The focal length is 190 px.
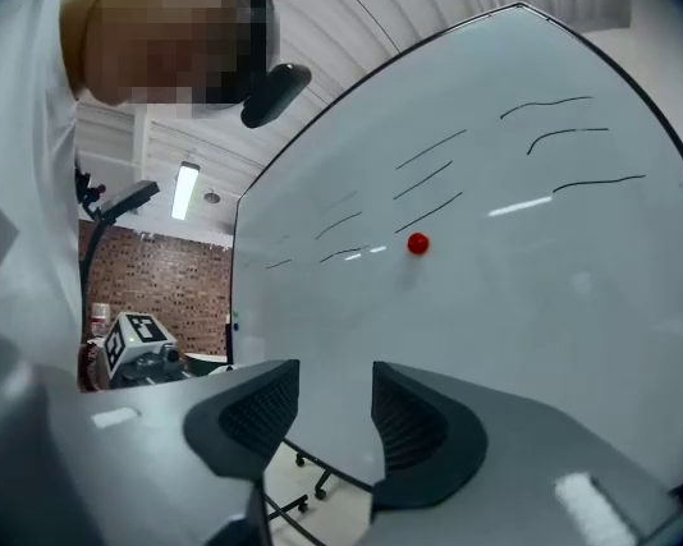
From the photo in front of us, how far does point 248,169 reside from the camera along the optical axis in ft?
6.916

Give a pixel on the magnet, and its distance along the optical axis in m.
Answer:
(417, 246), 0.275 m

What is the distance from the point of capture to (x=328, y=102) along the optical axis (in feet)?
4.610

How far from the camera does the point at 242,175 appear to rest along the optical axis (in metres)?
2.198

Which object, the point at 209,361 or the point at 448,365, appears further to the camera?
the point at 209,361

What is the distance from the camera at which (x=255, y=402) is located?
62mm

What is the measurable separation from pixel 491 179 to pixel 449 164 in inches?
2.72

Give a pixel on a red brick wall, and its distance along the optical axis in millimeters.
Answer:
(164, 289), 2667 millimeters

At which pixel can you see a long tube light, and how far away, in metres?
(188, 188), 1.802 metres

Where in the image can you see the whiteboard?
(536,352)

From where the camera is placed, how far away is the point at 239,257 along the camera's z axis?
75.7 centimetres

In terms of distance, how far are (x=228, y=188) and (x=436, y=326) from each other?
9.990 ft

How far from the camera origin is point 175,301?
9.124ft

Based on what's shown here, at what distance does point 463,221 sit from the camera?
9.27 inches

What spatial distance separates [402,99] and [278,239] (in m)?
0.480

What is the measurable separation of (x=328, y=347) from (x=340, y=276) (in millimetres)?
146

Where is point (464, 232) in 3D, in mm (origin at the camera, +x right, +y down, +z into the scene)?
(167, -54, 234)

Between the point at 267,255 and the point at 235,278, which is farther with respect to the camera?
the point at 235,278

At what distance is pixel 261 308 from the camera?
22.56 inches

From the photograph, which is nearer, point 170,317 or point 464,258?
point 464,258

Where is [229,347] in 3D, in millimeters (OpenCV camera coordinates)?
(-475, 320, 723)
